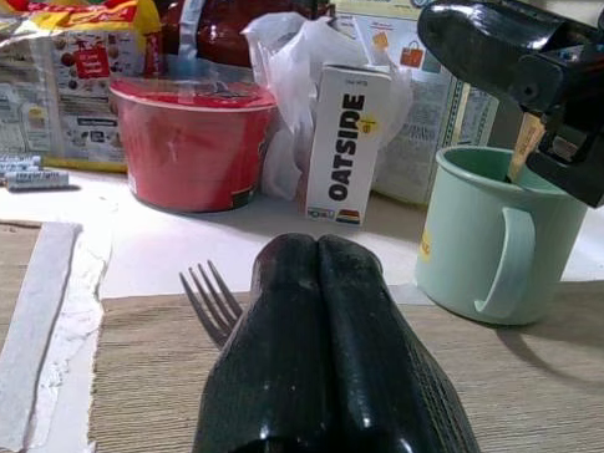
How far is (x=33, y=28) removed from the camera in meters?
0.394

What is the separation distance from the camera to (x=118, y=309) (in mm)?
258

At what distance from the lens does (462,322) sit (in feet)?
0.934

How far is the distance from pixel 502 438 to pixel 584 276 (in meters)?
0.186

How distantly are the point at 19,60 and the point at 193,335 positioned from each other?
11.70 inches

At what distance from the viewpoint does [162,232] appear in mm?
347

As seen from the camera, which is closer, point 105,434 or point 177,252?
point 105,434

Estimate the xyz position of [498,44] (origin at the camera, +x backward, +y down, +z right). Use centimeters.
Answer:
(-18.4, -6.6, 7.1)

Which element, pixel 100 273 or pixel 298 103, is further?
pixel 298 103

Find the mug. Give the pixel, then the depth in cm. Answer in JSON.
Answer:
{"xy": [478, 248], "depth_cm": 27.1}

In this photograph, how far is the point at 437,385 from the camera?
0.065 metres

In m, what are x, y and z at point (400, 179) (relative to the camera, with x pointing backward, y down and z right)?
(-0.427, -0.039, 0.082)

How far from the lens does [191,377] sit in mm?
219

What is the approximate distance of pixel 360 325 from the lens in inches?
2.65

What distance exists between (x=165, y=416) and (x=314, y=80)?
237 mm

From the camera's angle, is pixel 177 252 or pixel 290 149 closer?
pixel 177 252

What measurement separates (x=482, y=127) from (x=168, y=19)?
297 millimetres

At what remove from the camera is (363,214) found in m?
0.388
